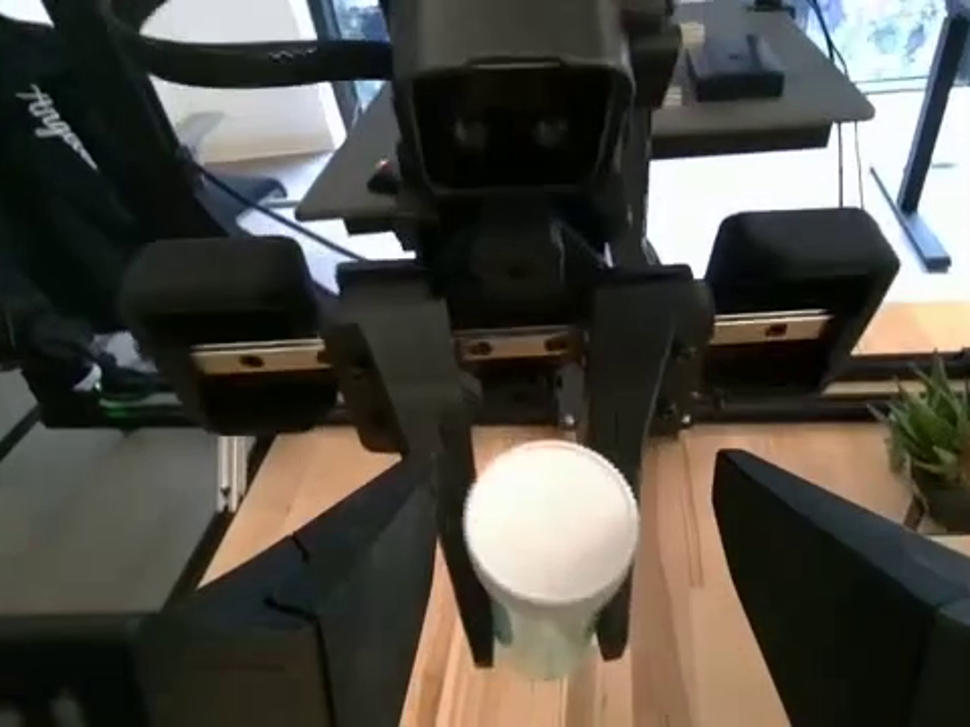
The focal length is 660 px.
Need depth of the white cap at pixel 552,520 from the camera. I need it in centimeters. 9.3 cm
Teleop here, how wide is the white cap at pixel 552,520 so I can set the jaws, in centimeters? 2.4 cm
